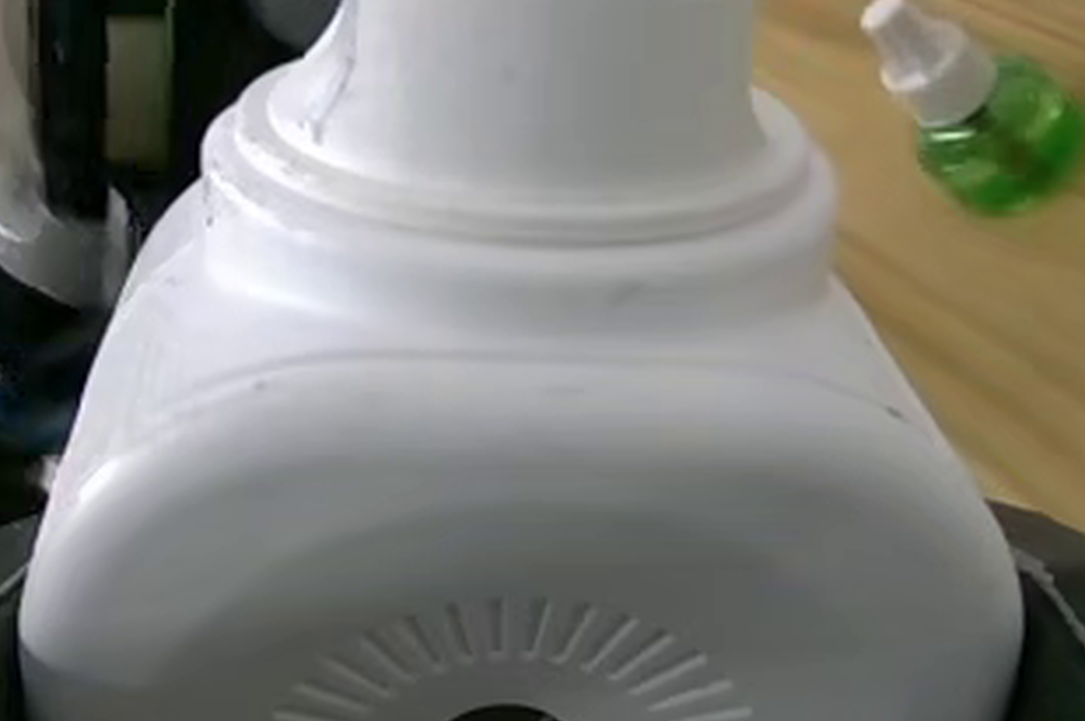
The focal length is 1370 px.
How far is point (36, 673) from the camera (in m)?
0.08
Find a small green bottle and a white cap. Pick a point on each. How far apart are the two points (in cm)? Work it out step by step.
Small green bottle: pixel (1002, 138), depth ≈ 41.2 cm
White cap: pixel (939, 68), depth ≈ 40.6 cm
Gap across the image ≈ 2.9 cm
Depth gap = 41.2 - 40.6 = 0.6 cm
Total distance = √(gap across the image² + depth gap²) = √(2.9² + 0.6²) = 3.0 cm
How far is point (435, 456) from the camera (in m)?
0.07
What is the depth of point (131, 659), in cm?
7.3
